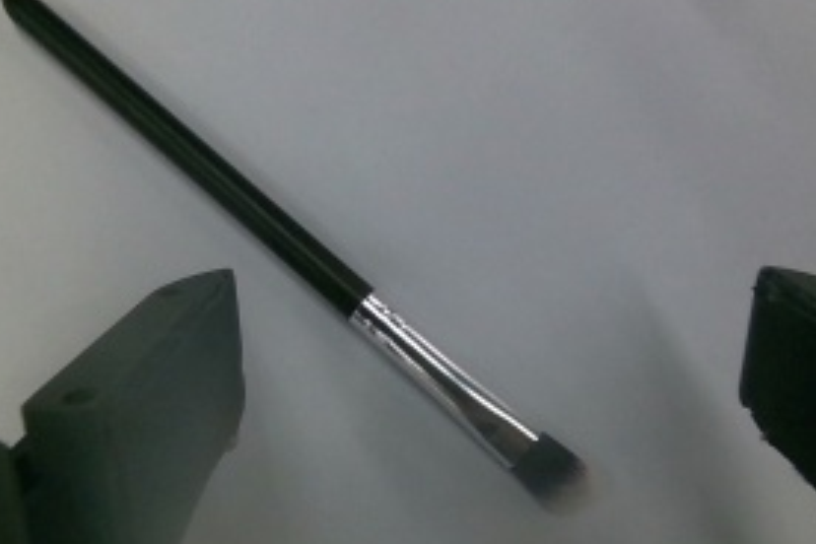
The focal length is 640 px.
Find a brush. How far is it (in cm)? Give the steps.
Location: (255, 220)
Opposite edges: (4, 6), (567, 485)
Size in the image = sqrt((567 - 4)**2 + (485 - 6)**2) = 739 px
Actual size ~ 15.0 cm
Distance = focal length * actual size / size in the image = 640 * 15.0 / 739 = 13.0 cm
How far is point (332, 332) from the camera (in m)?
0.125
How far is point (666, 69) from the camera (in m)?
0.136
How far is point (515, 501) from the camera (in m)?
0.119
